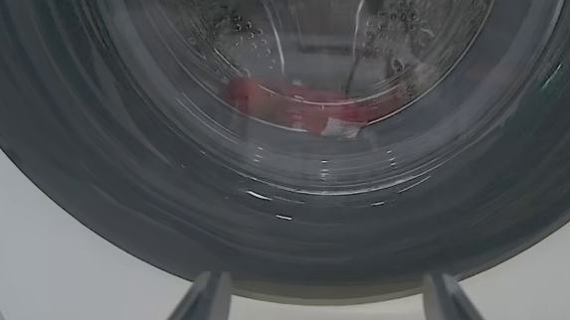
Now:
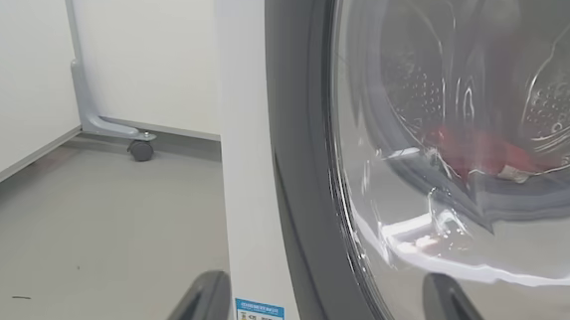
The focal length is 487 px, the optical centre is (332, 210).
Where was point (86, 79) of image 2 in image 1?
out of view
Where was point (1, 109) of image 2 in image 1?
out of view
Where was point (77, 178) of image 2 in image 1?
out of view
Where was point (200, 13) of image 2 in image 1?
out of view
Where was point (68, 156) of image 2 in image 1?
out of view
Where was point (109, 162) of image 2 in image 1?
out of view
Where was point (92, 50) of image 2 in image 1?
out of view
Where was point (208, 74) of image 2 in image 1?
out of view
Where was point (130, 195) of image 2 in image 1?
out of view
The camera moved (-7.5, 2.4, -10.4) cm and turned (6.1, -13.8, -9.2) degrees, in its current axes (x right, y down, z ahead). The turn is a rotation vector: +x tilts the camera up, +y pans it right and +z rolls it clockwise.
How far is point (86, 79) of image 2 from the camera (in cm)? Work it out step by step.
In image 1: out of view, so can't triangulate
Depth ≈ 112.0 cm
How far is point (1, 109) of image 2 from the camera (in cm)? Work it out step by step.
In image 1: out of view, so can't triangulate
Depth ≈ 91.5 cm
